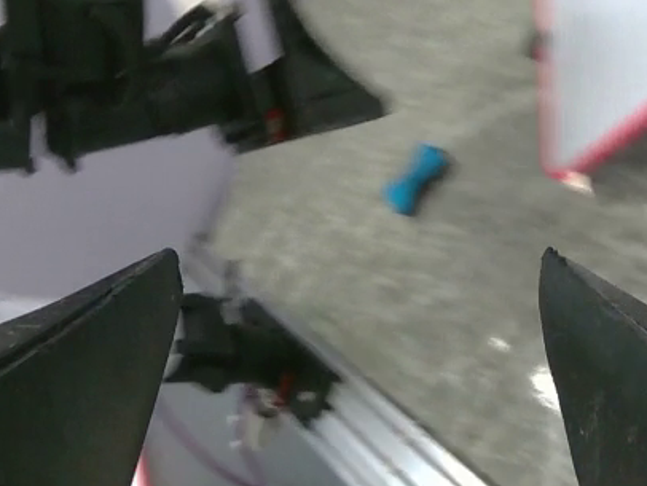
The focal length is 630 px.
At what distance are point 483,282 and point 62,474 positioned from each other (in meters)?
0.471

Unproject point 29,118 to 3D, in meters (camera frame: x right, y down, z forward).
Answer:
(-0.159, -0.068, 0.349)

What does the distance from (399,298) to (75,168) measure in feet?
1.069

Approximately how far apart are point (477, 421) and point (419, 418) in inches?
2.47

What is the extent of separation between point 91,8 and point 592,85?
31.6 cm

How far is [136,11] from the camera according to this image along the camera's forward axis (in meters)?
0.329

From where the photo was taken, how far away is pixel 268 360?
0.688m

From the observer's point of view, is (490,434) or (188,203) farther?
(188,203)

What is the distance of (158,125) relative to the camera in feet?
1.283

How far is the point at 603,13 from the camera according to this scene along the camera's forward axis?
396mm

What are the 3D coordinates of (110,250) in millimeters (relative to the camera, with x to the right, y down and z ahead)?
(-293, 9, 901)

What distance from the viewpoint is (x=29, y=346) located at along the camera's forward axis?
9.4cm

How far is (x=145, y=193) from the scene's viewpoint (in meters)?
0.896

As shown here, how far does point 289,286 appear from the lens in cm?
75.7

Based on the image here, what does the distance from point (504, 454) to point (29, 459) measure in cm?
45.9

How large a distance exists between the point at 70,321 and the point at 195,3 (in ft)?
1.152

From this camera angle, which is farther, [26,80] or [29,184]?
[29,184]

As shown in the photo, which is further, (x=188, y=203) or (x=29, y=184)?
(x=188, y=203)

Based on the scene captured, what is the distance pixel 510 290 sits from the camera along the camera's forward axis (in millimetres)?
515

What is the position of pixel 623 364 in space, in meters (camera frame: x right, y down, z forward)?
(0.046, 0.019, 0.094)

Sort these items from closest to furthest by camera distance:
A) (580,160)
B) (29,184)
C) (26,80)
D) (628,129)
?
(26,80), (628,129), (580,160), (29,184)

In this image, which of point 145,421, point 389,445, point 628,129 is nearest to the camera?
point 145,421

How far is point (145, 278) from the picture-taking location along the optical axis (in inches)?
5.20
